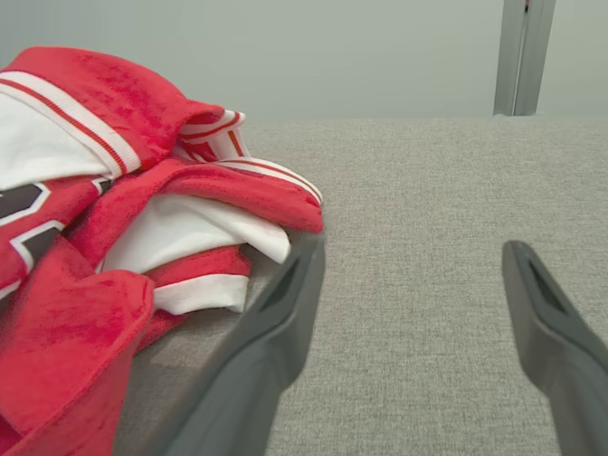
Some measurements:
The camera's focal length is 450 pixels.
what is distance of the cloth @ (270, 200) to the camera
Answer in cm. Approximately 24.8 centimetres.
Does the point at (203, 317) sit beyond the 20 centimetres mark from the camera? yes
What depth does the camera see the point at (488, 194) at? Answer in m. It's about 0.288 metres away.
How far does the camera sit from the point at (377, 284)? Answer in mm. Maybe 240 millimetres.
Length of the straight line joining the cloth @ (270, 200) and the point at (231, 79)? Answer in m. It comes to 0.587 metres.
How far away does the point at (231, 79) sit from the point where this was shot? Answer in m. Looks like 0.777 metres.
